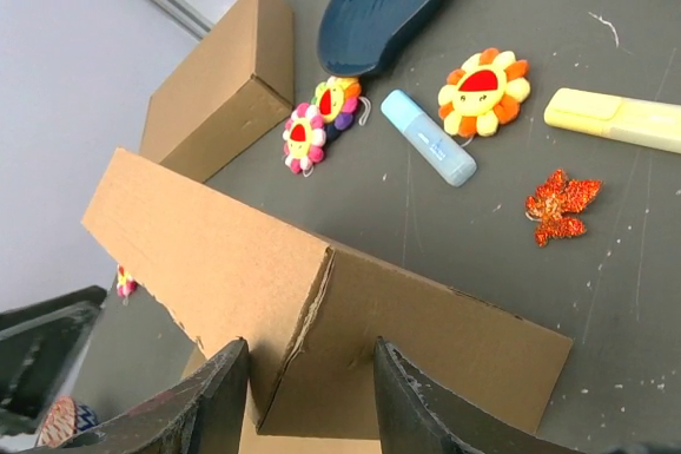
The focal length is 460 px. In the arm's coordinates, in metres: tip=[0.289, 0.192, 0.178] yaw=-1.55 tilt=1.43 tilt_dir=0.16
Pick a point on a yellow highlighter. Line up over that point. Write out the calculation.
Yellow highlighter: at (642, 123)
Spot straight below the gripper: (312, 349)
Offset right in the image ~ 0.109 m
Offset up in the image ~ 0.143 m
Image right, in the arm's axes = (cos(yaw), sin(yaw)) = (cos(-1.55), sin(-1.55)) = (0.021, -1.000)
Image up, in the arm's axes = (-sin(yaw), cos(yaw)) = (1.000, 0.021)
Move = offset right * image right + offset up * image up = 0.109 * (0.021, -1.000) + 0.143 * (1.000, 0.021) = (0.145, -0.106) m
Target = tip + move = (0.289, 0.192) + (0.145, -0.106) = (0.434, 0.086) m
Length of the move = sqrt(0.145**2 + (-0.106)**2) = 0.180 m
Lined up to begin with (within 0.02 m)? 0.180 >= 0.02, so no
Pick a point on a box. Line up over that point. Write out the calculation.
Box: at (233, 271)
Spot straight below the gripper: (312, 349)
Offset right in the image ~ -0.024 m
Offset up in the image ~ 0.032 m
Image right, in the arm's axes = (cos(yaw), sin(yaw)) = (cos(-1.55), sin(-1.55)) = (0.021, -1.000)
Image up, in the arm's axes = (-sin(yaw), cos(yaw)) = (1.000, 0.021)
Move = offset right * image right + offset up * image up = -0.024 * (0.021, -1.000) + 0.032 * (1.000, 0.021) = (0.031, 0.025) m
Target = tip + move = (0.289, 0.192) + (0.031, 0.025) = (0.320, 0.217) m
Length of the move = sqrt(0.031**2 + 0.025**2) = 0.040 m
Lined up to begin with (within 0.02 m)? 0.040 >= 0.02, so no
